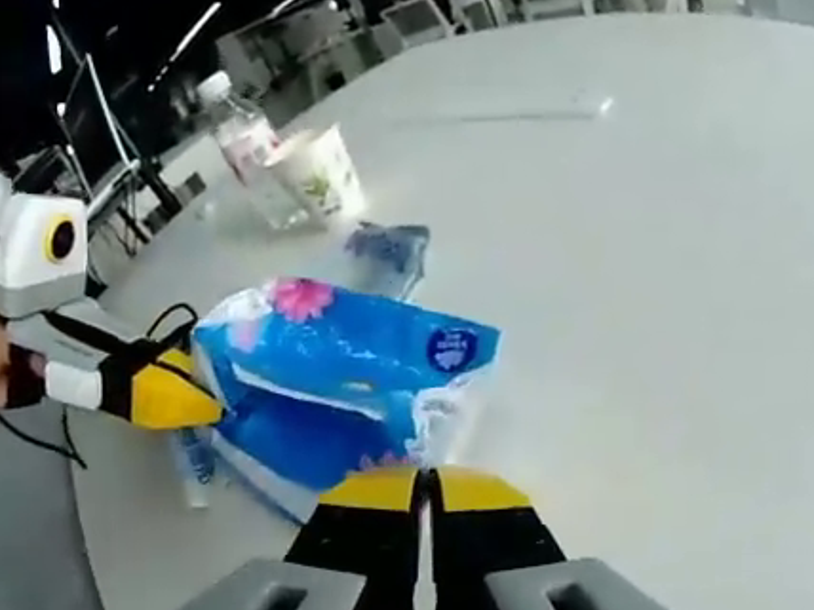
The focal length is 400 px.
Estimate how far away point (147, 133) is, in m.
3.826
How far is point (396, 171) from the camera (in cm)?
39.0
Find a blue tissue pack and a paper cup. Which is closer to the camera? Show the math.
Blue tissue pack: at (339, 381), depth ≈ 16.3 cm
Paper cup: at (312, 166), depth ≈ 31.3 cm
Depths: 16.3 < 31.3
Closer: blue tissue pack
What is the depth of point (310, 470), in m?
0.147
